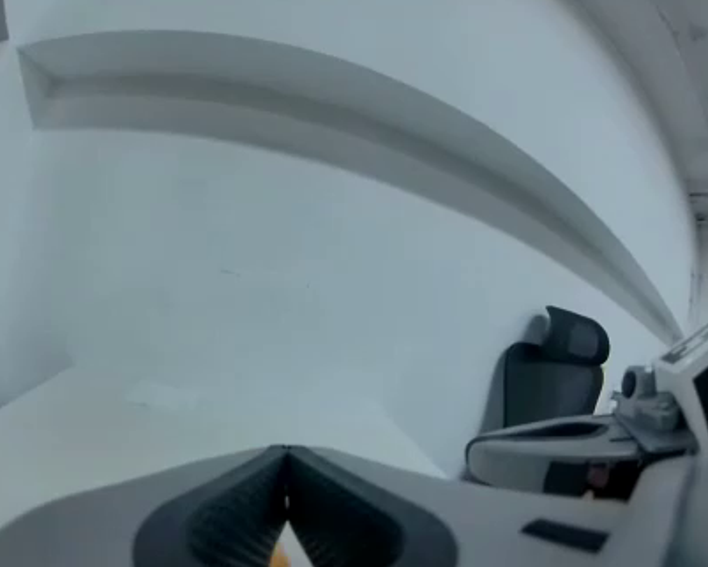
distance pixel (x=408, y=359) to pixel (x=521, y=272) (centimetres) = 49
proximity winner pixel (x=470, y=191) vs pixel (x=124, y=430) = pixel (x=124, y=430)
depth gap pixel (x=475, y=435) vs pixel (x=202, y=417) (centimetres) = 42
